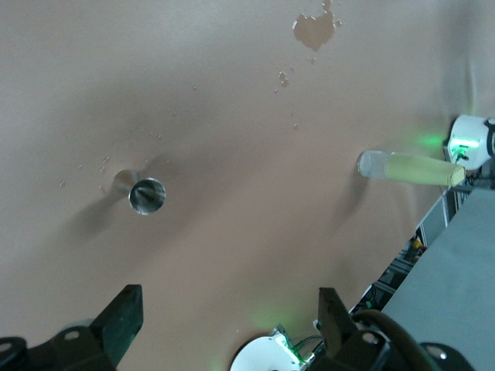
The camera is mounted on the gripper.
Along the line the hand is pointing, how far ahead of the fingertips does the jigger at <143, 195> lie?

approx. 8.8 inches

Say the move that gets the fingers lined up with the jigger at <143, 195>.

left 5.0 inches and up 1.4 inches

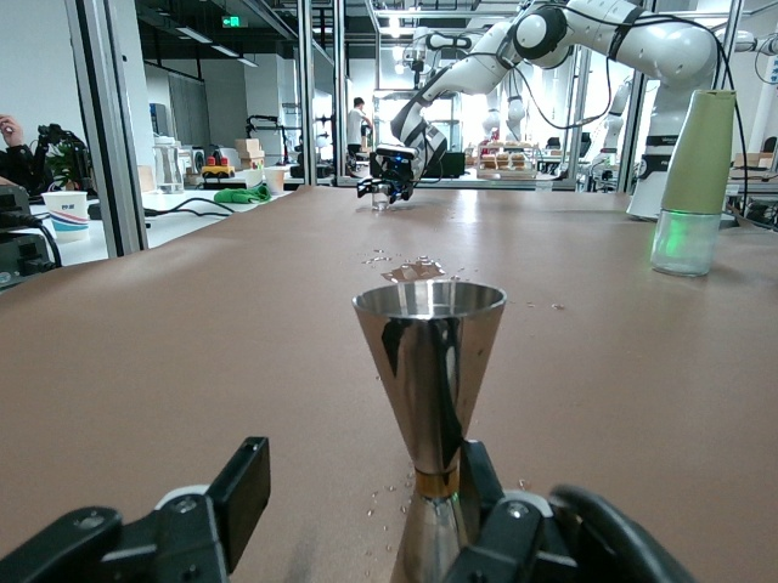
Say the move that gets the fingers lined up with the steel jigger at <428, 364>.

right 0.8 inches and up 1.8 inches

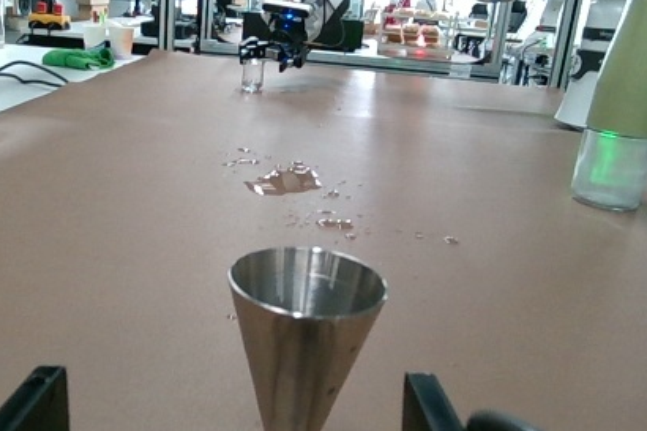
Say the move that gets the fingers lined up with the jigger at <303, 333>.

right 0.7 inches and up 0.8 inches

